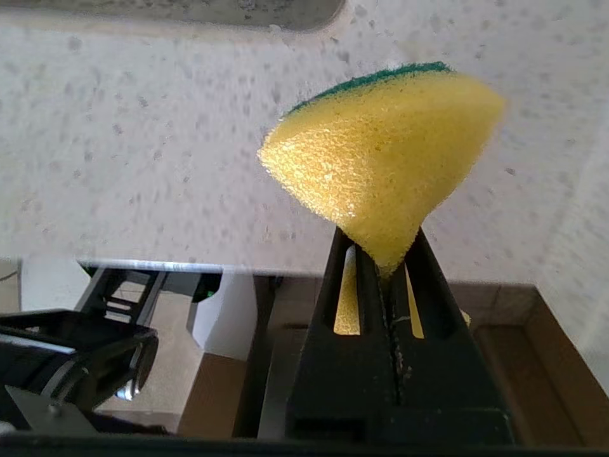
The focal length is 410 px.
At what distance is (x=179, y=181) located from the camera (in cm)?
17.2

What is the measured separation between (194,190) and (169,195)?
11mm

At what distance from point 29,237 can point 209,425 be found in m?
1.114

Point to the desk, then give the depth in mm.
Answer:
(87,158), 170 mm

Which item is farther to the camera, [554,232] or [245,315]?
[245,315]

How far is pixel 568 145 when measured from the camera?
0.154m

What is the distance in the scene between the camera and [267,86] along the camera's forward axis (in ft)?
0.494

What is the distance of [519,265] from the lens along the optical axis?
0.184 metres

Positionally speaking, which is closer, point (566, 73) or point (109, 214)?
point (566, 73)

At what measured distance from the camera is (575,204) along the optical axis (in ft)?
0.527

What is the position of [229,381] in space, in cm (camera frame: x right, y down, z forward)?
(-22.1, 45.0, 122.2)

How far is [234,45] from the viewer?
144 millimetres

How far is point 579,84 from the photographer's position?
14.2 centimetres

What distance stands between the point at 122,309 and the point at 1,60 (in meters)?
0.786

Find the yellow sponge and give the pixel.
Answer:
(379, 158)

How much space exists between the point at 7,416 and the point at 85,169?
26.4 cm

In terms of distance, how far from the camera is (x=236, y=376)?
1.223 meters

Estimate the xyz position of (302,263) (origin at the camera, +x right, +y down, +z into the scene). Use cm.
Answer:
(-0.1, 1.6, 19.1)

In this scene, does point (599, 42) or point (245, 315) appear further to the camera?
point (245, 315)
